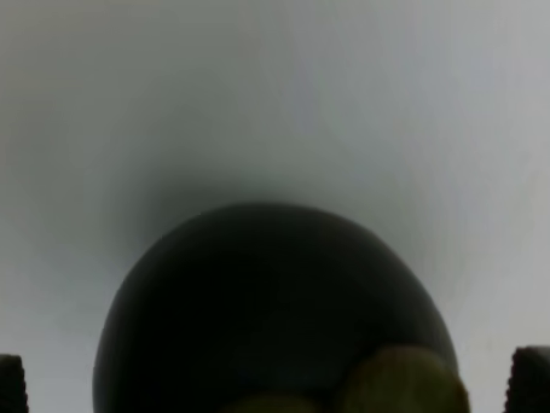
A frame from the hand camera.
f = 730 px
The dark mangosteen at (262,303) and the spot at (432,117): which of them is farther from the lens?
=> spot at (432,117)
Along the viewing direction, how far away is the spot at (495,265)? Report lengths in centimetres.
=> 15.1
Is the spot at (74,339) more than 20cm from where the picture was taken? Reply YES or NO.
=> NO
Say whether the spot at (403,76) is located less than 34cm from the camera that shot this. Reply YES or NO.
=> YES
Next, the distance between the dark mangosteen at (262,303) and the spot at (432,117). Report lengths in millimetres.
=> 57
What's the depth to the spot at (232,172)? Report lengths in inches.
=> 5.7
